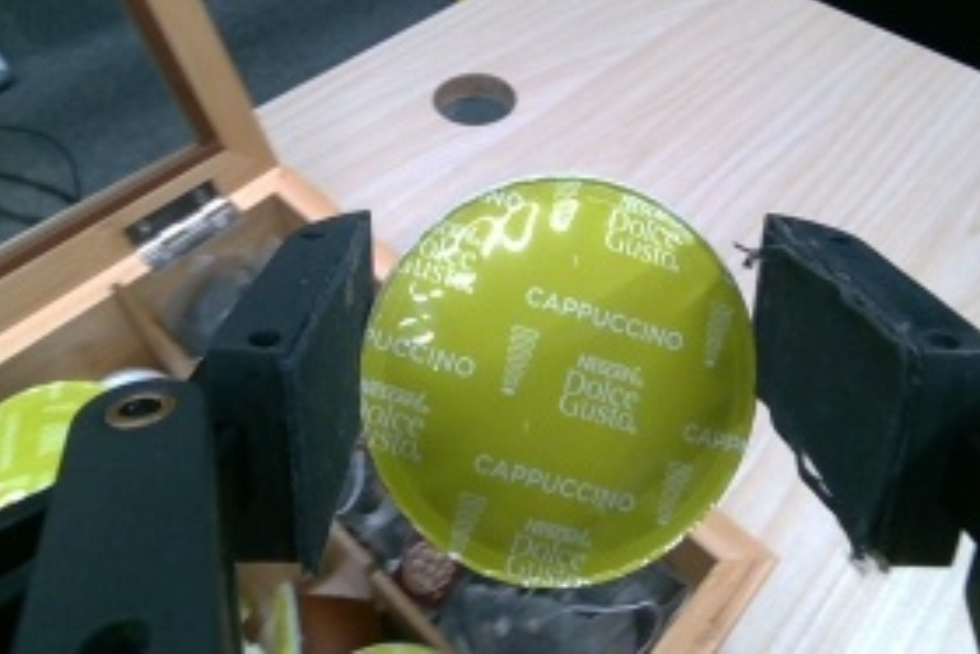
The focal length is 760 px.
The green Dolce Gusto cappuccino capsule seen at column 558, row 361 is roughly 4.6 centimeters across.
